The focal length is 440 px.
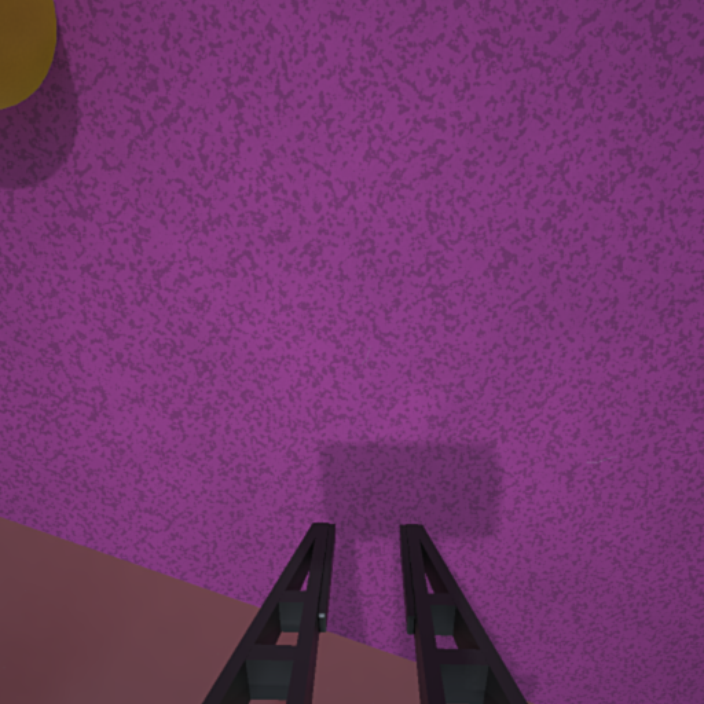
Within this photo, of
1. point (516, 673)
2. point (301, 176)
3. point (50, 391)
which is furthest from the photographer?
point (516, 673)

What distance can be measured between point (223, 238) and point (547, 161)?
0.089 meters

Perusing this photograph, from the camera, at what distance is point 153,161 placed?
0.118 m

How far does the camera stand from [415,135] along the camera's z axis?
11.3 cm

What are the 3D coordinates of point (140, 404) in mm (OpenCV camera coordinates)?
(-68, 17, 143)

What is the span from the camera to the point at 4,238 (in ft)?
0.413

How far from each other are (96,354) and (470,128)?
0.126 meters

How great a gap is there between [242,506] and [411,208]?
115 mm

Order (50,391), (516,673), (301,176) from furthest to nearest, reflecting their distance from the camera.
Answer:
(516,673)
(50,391)
(301,176)

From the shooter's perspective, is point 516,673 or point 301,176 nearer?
point 301,176

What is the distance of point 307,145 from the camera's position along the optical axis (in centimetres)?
11.5

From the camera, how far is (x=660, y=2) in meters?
0.102

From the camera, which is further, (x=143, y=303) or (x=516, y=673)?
(x=516, y=673)

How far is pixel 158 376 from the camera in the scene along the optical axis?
0.457 feet

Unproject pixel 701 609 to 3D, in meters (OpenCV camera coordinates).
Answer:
(0.136, 0.100, 0.167)

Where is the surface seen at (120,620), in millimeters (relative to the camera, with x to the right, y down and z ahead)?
(-574, 667, 1093)

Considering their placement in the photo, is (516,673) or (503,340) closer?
(503,340)

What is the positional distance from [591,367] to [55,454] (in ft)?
0.583

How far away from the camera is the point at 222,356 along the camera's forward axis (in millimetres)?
136

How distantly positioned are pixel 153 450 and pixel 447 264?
11.3 cm

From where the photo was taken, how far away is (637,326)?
5.07 inches

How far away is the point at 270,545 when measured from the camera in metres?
0.162
